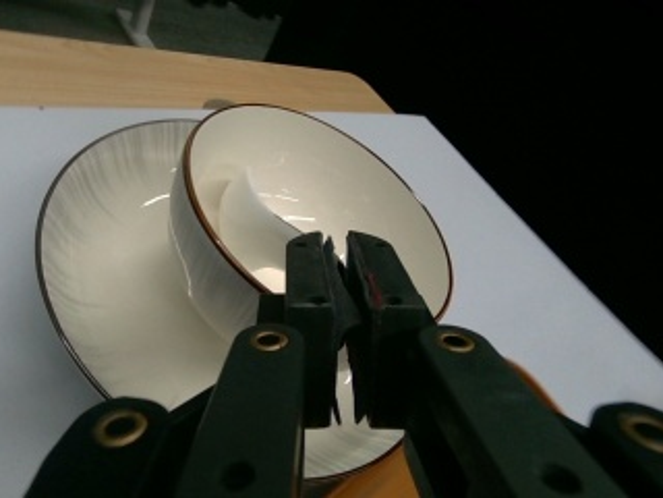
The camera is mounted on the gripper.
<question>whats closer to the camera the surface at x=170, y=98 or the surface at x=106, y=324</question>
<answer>Weighing the surface at x=170, y=98 against the surface at x=106, y=324 for camera distance, the nearer is the surface at x=106, y=324.</answer>
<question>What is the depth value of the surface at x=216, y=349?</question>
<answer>The distance from the camera to the surface at x=216, y=349 is 7.1 inches.</answer>
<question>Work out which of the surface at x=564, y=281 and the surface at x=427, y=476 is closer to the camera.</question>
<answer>Of the surface at x=564, y=281 and the surface at x=427, y=476, the shallower in depth is the surface at x=427, y=476.</answer>
